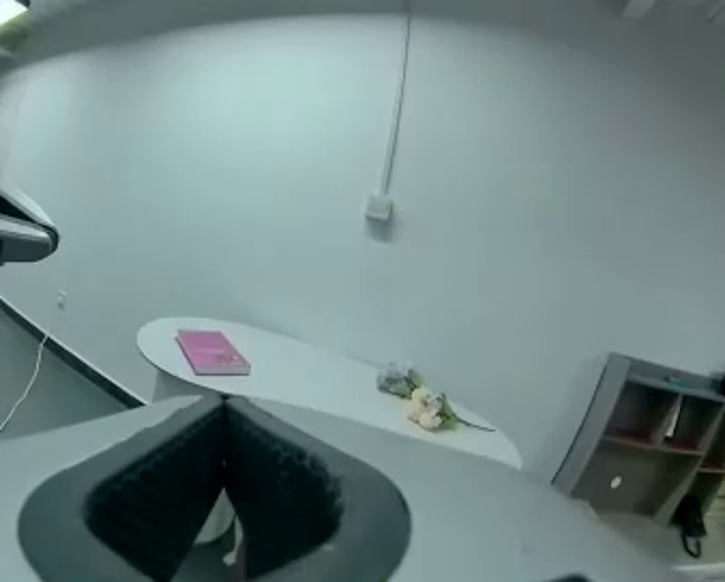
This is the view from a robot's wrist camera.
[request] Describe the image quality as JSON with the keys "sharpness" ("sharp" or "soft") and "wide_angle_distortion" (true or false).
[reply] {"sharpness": "soft", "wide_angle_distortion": true}
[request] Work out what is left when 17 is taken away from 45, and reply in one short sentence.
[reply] Taking 17 away from 45 leaves 28.
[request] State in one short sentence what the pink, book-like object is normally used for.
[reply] A book like that is normally used for reading or writing in.
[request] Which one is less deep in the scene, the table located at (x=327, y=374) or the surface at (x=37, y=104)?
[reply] the table located at (x=327, y=374)
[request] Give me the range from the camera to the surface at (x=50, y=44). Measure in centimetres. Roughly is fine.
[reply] 118 cm
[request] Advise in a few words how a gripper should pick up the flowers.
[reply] Gently, by the stem.
